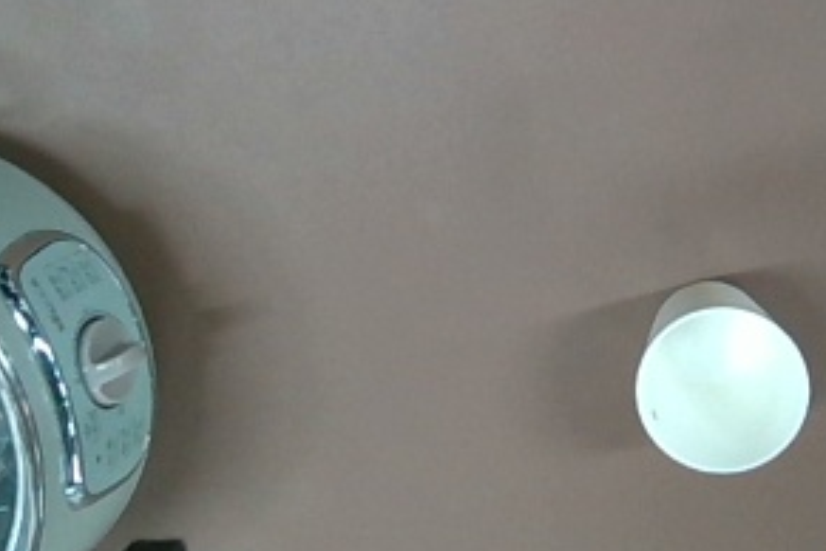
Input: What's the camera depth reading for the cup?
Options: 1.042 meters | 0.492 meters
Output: 0.492 meters
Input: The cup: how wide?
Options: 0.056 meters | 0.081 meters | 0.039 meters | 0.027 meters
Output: 0.081 meters
